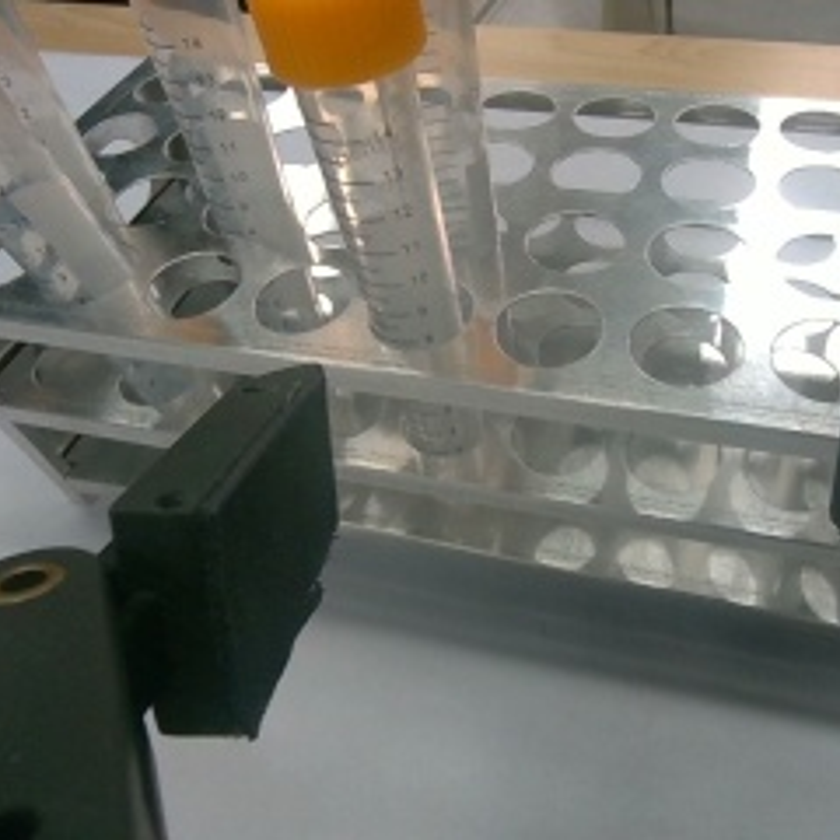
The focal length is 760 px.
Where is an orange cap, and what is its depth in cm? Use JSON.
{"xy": [337, 43], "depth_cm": 9.4}
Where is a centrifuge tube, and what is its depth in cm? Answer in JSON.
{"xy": [229, 148], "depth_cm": 14.2}
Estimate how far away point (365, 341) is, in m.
0.135
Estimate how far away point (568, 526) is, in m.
0.164
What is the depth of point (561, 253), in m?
0.146
